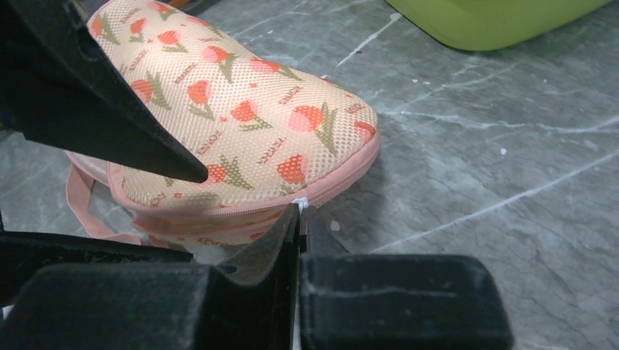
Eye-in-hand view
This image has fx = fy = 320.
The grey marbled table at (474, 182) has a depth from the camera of 22 centimetres.
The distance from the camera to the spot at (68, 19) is 8 centimetres.
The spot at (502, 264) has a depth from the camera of 19 centimetres.
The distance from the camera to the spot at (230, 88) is 21 centimetres.
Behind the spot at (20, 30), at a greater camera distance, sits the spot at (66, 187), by 21 centimetres.
